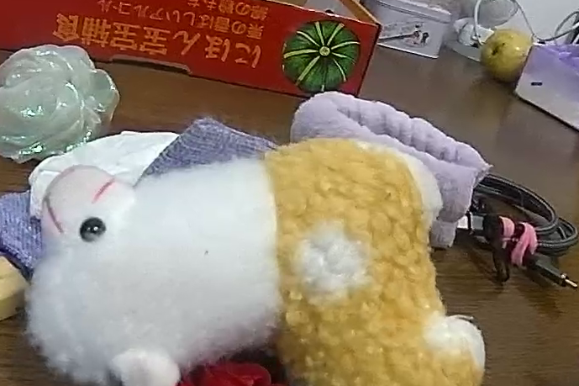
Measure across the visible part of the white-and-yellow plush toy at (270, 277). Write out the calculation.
Real size ≈ 11.0 cm
Endpoints: (45, 243), (443, 303)
Apparent size = sqrt((443 - 45)^2 + (303 - 243)^2) = 402 px
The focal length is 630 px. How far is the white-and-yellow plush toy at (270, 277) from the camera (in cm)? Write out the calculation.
Depth = focal length * real size / apparent size = 630 * 11.0 / 402 = 17.2 cm
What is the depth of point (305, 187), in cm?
16.1
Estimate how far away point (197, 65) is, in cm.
45.3
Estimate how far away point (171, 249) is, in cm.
15.7
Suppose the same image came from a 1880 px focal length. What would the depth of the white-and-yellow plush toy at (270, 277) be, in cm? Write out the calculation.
Depth = focal length * real size / apparent size = 1880 * 11.0 / 402 = 51.4 cm
